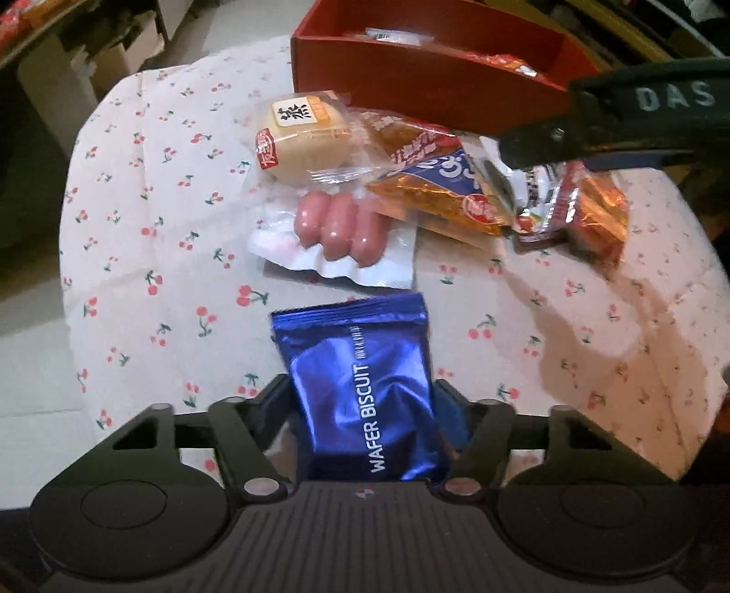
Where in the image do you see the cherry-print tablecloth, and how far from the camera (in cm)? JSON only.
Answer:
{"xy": [151, 219], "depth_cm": 19.1}

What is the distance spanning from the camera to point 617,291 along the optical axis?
0.203 metres

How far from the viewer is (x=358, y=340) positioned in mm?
149

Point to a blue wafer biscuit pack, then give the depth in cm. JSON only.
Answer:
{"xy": [360, 392], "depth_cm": 14.0}

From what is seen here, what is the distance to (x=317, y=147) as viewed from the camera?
0.173 meters

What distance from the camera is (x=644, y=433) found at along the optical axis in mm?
166

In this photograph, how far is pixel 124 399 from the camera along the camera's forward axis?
0.143m

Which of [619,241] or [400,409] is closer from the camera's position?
[400,409]

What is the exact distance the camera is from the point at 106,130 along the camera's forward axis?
206 mm

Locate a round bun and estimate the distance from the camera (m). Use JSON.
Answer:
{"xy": [297, 136], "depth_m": 0.168}

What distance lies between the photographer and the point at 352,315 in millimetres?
155

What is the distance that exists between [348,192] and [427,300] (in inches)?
3.07

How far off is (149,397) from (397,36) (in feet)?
1.170

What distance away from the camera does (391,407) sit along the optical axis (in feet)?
0.451

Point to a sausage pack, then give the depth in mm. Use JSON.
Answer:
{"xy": [337, 227], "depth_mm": 181}

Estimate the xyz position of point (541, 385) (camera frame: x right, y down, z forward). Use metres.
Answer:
(0.101, 0.044, 0.174)

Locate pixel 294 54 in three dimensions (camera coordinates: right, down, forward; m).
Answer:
(-0.050, -0.178, 0.187)

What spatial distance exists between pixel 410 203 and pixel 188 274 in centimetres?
13.1

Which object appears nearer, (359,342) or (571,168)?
(359,342)

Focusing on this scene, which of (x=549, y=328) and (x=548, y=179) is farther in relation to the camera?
(x=548, y=179)

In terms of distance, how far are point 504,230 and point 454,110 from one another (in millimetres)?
104
